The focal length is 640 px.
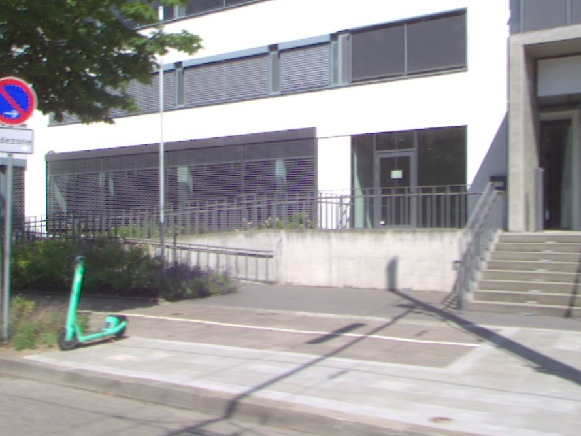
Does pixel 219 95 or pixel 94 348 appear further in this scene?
pixel 219 95

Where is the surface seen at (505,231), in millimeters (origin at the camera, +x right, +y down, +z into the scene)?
(4923, 310, 14857)

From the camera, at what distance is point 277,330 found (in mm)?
9388

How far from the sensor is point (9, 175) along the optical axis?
1056 inches

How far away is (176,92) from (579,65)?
757 inches

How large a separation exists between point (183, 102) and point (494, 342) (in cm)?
1715

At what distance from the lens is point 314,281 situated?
50.2ft

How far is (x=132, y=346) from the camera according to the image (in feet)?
26.9

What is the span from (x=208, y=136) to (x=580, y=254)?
18.0 meters

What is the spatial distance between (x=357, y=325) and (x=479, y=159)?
9.39m

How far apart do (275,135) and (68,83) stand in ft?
36.8

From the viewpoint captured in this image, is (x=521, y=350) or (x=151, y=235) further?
(x=151, y=235)

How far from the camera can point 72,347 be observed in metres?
8.13

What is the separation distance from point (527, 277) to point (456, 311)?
60.1 inches

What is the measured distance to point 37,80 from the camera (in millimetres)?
10281

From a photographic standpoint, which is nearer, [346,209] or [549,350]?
[549,350]

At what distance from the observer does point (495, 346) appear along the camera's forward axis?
793cm

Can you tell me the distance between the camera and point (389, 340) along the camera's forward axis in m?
8.39

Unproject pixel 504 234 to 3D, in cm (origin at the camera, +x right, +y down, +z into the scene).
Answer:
(423, 31, 1276)

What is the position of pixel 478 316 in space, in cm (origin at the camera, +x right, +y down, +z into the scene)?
(301, 151, 1036)

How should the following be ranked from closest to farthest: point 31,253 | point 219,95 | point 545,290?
point 545,290
point 31,253
point 219,95

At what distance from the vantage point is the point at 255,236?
16197 millimetres

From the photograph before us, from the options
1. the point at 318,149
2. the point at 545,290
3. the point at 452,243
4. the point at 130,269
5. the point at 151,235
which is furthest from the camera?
the point at 318,149
